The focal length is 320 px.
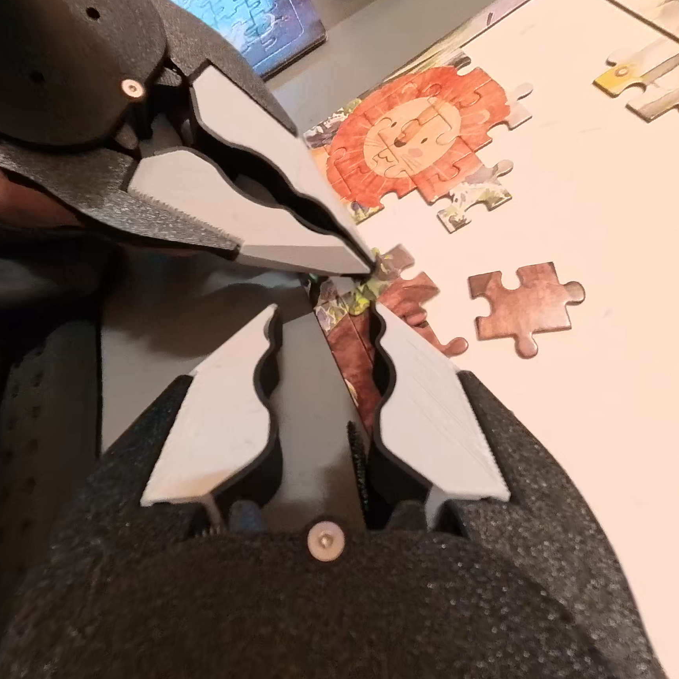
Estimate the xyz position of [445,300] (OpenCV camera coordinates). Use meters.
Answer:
(0.049, -0.019, 0.151)

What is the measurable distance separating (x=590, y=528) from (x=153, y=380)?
0.21 meters

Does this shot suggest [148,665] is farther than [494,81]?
No

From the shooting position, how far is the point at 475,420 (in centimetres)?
7.9

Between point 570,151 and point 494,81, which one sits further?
point 494,81

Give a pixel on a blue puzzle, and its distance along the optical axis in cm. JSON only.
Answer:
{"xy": [247, 13], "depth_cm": 25.8}

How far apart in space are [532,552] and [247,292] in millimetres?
173

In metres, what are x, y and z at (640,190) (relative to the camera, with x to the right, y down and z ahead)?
(0.125, -0.063, 0.136)

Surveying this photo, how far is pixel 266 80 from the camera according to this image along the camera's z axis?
0.24 metres

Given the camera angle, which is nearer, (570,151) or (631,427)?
(631,427)

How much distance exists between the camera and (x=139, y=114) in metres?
0.11

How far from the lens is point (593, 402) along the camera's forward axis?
12.2 centimetres

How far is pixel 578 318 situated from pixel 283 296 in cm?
13.8

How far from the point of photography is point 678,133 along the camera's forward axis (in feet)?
0.45

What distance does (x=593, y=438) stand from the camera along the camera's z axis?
11.9 cm

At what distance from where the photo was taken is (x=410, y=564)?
0.05m

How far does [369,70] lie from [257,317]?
19.3cm

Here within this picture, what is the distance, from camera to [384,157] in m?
0.18
